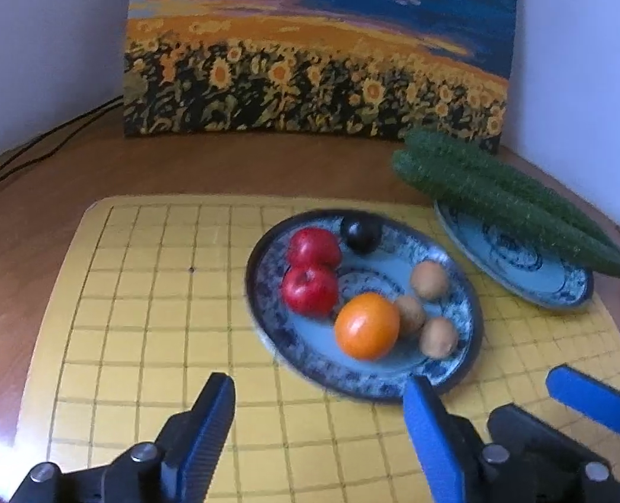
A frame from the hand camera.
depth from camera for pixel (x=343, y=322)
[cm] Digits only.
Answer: 17.3
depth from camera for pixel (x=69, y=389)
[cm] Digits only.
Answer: 14.5
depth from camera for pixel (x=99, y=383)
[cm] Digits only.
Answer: 15.2
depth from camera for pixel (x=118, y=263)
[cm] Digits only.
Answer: 21.1
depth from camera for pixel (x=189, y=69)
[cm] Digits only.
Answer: 32.6
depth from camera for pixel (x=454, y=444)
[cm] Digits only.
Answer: 7.3
